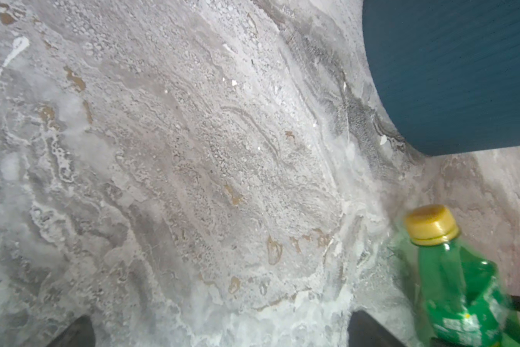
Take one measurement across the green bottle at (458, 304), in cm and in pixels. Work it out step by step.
Real span ≈ 7.2 cm
Edge pixels: (417, 326), (500, 283)
Apparent span = √((500 - 417)² + (326 - 283)²) = 93 px
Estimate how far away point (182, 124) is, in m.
0.14
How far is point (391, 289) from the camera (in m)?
0.22
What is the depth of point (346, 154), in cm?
20.9
